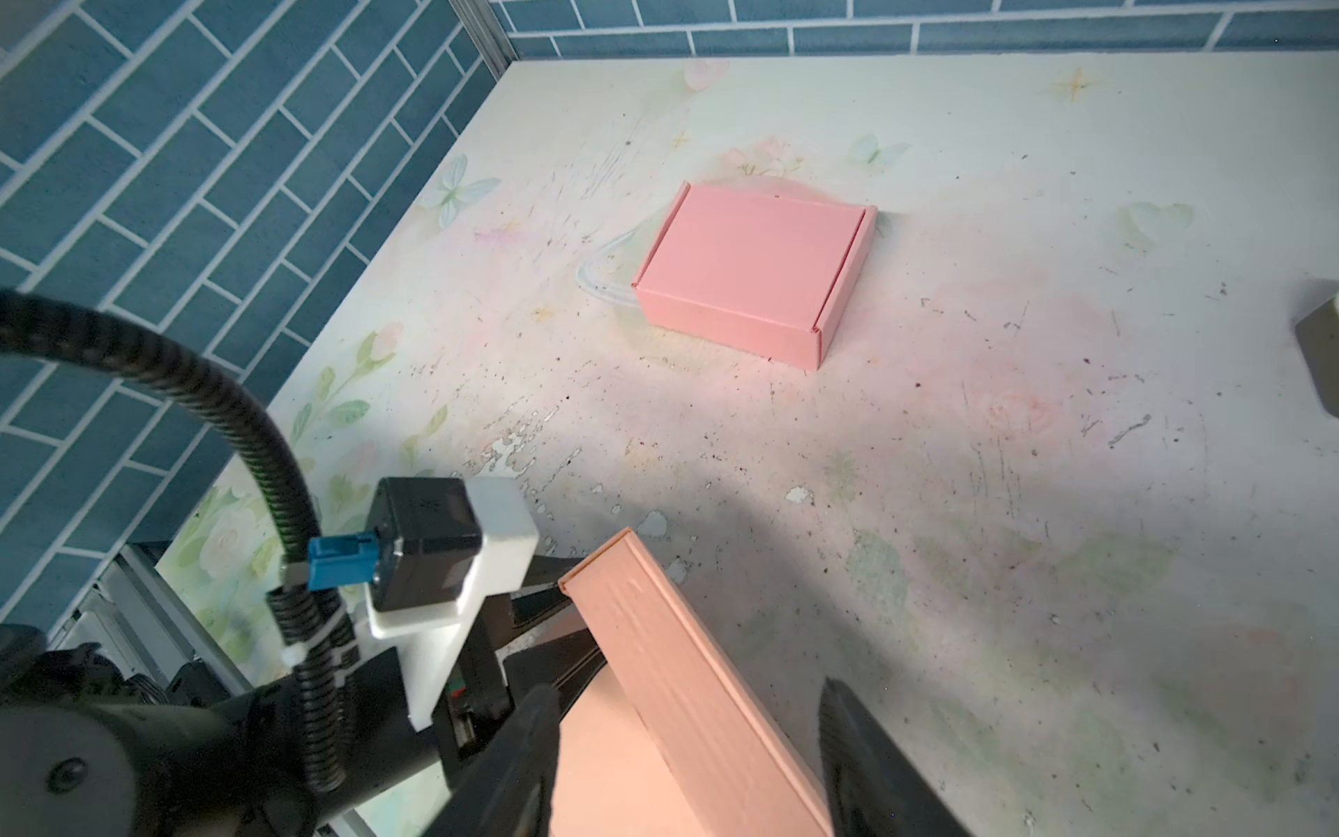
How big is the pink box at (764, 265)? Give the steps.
Actual span ~ 15.7 cm
Edge pixels: (659, 234), (851, 291)
Span in the image = sqrt((851 - 659)**2 + (291 - 234)**2) = 200 px
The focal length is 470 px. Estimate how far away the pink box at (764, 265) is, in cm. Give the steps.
Depth = focal length * actual span / span in the image = 470 * 15.7 / 200 = 36.9 cm
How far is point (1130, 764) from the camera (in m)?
0.220
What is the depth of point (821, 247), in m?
0.330
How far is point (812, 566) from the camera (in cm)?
29.4
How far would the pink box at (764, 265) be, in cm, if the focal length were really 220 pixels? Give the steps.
Depth = focal length * actual span / span in the image = 220 * 15.7 / 200 = 17.3 cm
